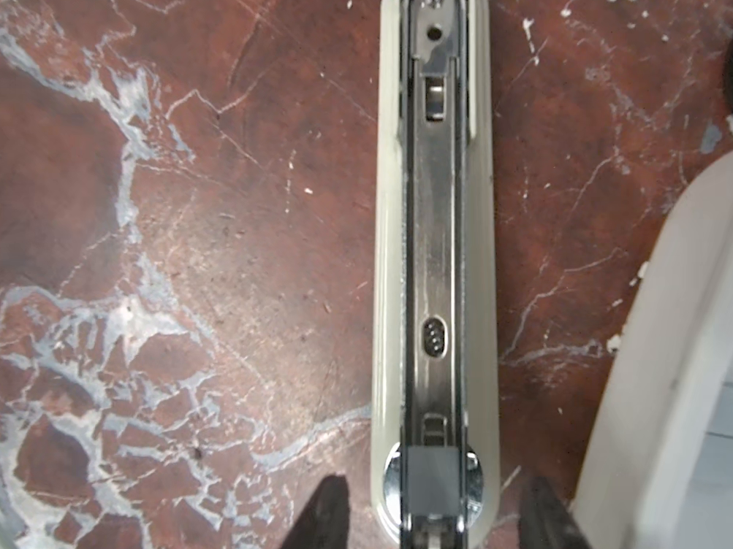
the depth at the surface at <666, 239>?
5.1 inches, roughly.
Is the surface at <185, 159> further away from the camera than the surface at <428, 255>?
Yes.
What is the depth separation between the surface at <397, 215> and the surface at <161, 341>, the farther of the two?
Close to 1.2 inches.
